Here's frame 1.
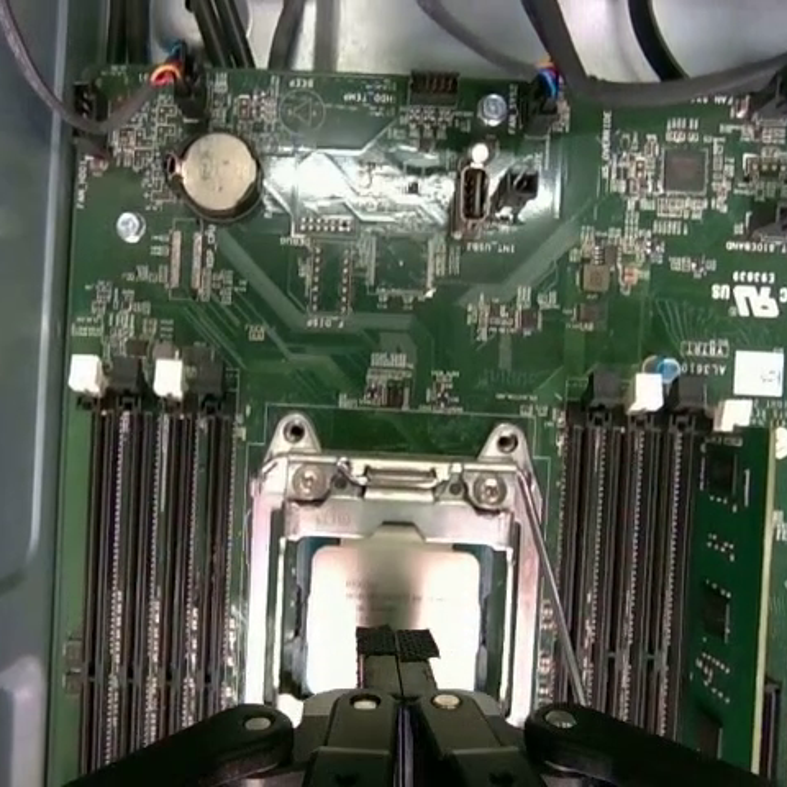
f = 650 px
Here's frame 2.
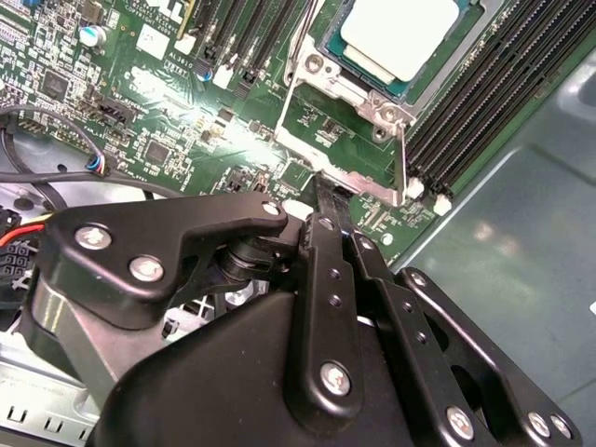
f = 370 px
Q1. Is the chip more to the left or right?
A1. Left.

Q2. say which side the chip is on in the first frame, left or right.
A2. Right.

